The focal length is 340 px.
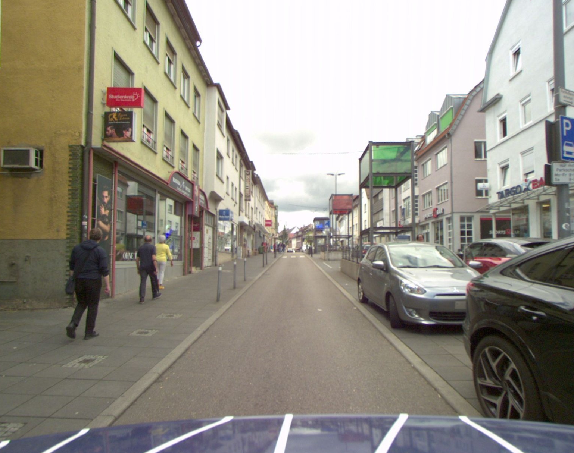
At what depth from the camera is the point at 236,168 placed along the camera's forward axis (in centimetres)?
2748

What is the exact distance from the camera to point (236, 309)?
8.68 m

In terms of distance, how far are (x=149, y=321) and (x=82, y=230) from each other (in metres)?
2.45

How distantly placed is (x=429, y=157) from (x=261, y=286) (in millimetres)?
24967

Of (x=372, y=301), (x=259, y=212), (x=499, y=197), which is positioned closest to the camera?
(x=372, y=301)

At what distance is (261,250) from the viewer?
46.5m

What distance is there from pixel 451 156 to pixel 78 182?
88.0 feet

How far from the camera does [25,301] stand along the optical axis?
7.15 m

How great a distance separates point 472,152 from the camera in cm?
2669

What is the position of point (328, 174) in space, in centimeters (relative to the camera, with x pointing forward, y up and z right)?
(3399, 508, 414)

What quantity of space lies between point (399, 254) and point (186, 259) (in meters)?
10.1

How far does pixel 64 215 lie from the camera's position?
7283mm

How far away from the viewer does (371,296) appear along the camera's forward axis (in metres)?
6.86

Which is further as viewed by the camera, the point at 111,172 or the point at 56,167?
the point at 111,172

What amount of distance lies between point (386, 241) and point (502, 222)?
21281mm

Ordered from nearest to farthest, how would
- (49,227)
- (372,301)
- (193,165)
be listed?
(372,301) → (49,227) → (193,165)

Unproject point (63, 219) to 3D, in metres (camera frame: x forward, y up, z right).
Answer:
(7.24, 0.14, -4.70)

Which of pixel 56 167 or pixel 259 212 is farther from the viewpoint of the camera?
pixel 259 212

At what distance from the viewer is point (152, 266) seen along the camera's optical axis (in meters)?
8.19

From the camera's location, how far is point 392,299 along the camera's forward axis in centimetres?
551

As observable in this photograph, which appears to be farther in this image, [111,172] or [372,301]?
[111,172]

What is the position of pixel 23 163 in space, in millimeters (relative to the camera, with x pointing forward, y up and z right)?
(7215, 1286, -5473)

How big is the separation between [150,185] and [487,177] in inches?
999
